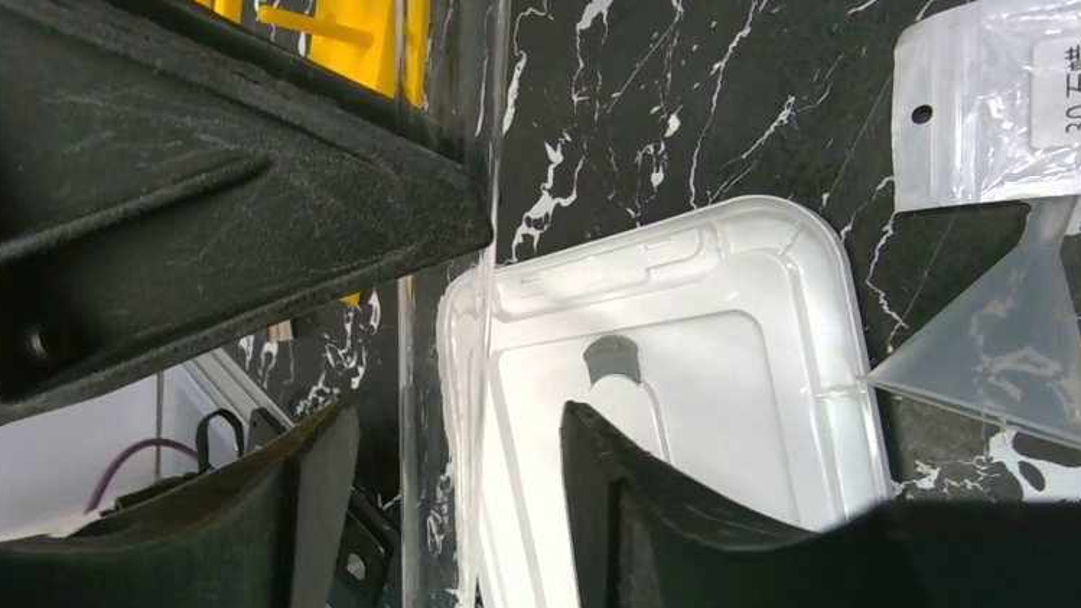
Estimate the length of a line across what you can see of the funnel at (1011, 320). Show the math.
Actual size ≈ 7.1 cm
Edge pixels: (982, 418), (1049, 198)
Apparent size = sqrt((1049 - 982)^2 + (418 - 198)^2) = 230 px
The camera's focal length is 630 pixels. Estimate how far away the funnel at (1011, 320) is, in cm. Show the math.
Depth = focal length * actual size / apparent size = 630 * 7.1 / 230 = 19.4 cm
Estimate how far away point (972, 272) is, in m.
0.203
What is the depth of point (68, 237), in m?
0.093
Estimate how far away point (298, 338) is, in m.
0.495
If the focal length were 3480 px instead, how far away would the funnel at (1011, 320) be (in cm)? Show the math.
Depth = focal length * actual size / apparent size = 3480 * 7.1 / 230 = 107.4 cm
